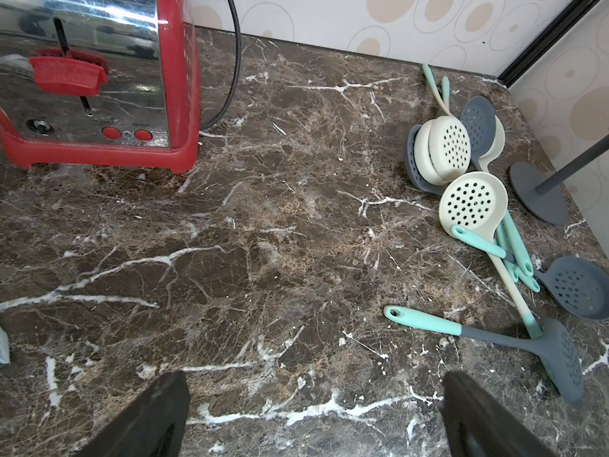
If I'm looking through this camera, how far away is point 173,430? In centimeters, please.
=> 8.9 centimeters.
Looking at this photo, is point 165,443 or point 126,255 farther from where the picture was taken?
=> Point 126,255.
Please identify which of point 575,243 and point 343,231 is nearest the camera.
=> Point 343,231.
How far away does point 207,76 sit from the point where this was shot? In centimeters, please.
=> 44.0 centimeters.
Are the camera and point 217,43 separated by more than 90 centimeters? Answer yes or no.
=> No.
